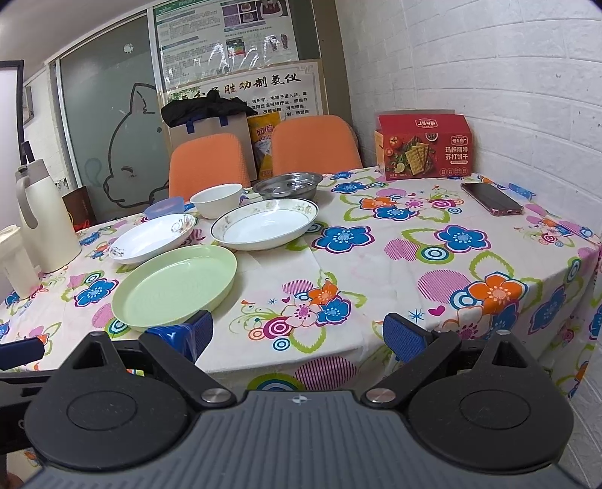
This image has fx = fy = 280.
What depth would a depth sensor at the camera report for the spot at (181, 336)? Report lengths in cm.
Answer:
9.7 cm
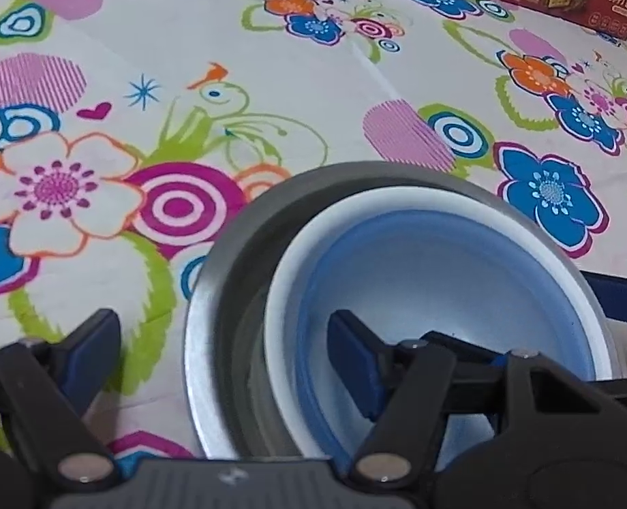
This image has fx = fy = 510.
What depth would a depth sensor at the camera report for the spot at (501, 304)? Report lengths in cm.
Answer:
17.3 cm
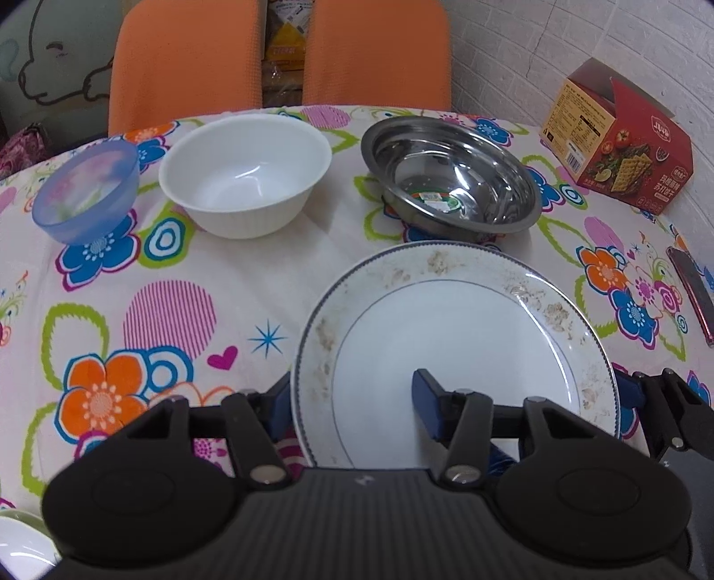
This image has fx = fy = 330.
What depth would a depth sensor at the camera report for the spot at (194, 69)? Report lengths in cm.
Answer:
50.8 cm
